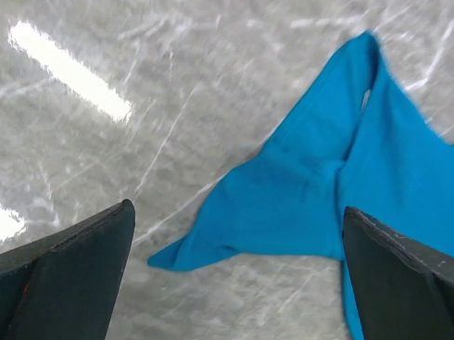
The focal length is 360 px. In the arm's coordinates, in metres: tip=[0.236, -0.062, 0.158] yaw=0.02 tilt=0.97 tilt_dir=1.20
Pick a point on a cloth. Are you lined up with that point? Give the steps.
Cloth: pixel (348, 148)
Where the gripper would land if it went straight down: (154, 190)
Error right in the image: about 0.185 m
Error up in the image: about 0.036 m
Image right, in the arm's axes = (cos(yaw), sin(yaw)) = (cos(0.02), sin(0.02)) = (1.000, 0.020)
Image up, in the arm's axes = (-sin(yaw), cos(yaw)) = (-0.020, 1.000)
Move = error right * image right + error up * image up = 0.185 * (1.000, 0.020) + 0.036 * (-0.020, 1.000) = (0.184, 0.040) m
Goal = tip + move = (0.236, -0.062) + (0.184, 0.040) = (0.420, -0.022) m
Distance to move = sqrt(0.184^2 + 0.040^2) = 0.188 m
Lined up (within 0.02 m)? 0.188 >= 0.02, so no
